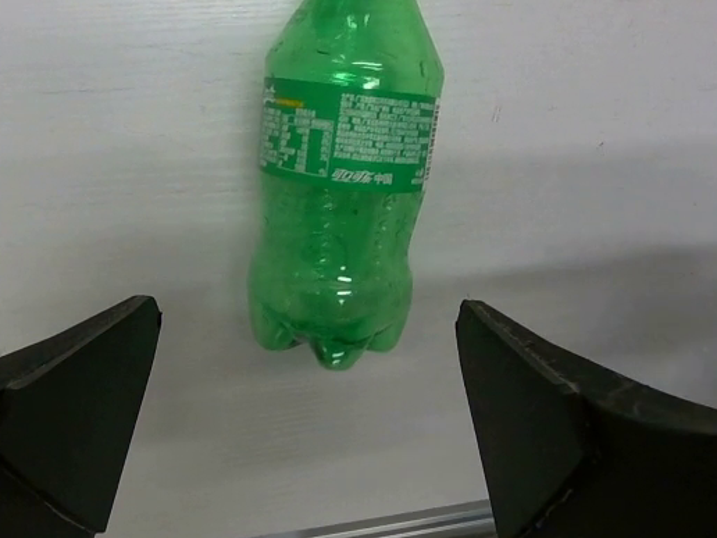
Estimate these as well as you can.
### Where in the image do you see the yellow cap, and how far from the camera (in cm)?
There isn't a yellow cap in this view.

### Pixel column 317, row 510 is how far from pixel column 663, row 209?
22.4 cm

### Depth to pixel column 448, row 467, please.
28.7 cm

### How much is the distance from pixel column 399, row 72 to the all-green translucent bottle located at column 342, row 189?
3.9 cm

